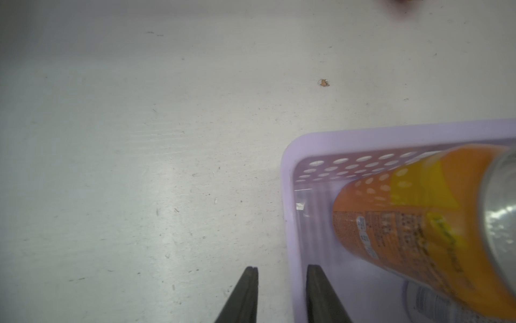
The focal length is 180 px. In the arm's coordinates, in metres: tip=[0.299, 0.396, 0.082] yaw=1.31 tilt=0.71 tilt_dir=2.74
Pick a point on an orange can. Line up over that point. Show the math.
Orange can: at (425, 218)
Where the gripper would land: (263, 249)
Offset right in the image ~ 0.063 m
Offset up in the image ~ 0.027 m
Image right, in the arm's axes = (cos(yaw), sin(yaw)) = (cos(1.31), sin(1.31)) = (0.258, 0.966)
Image up, in the arm's axes = (-sin(yaw), cos(yaw)) = (-0.966, 0.258)
Move = offset right * image right + offset up * image up = 0.063 * (0.258, 0.966) + 0.027 * (-0.966, 0.258) = (-0.010, 0.068) m
Goal = tip + move = (0.299, 0.396) + (-0.010, 0.068) = (0.289, 0.464) m
Length of the move = sqrt((-0.010)**2 + 0.068**2) = 0.069 m
Already lined up (within 0.02 m)? 0.069 >= 0.02, so no
